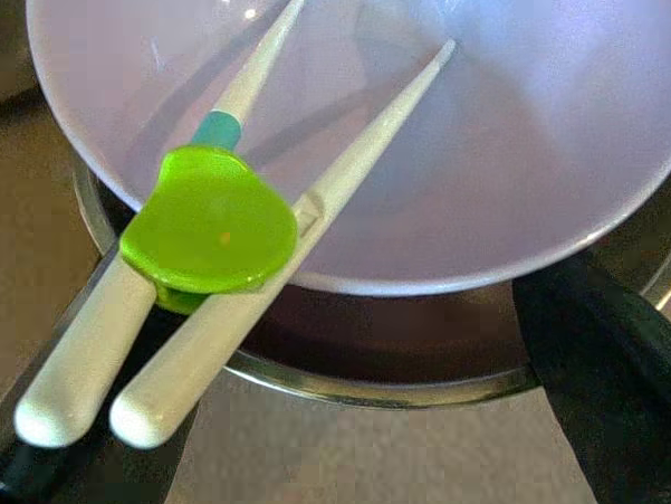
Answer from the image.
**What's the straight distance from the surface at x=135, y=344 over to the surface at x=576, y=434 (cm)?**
7.0cm

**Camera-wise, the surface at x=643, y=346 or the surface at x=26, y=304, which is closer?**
The surface at x=643, y=346

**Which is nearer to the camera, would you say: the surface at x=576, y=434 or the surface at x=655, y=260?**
The surface at x=576, y=434

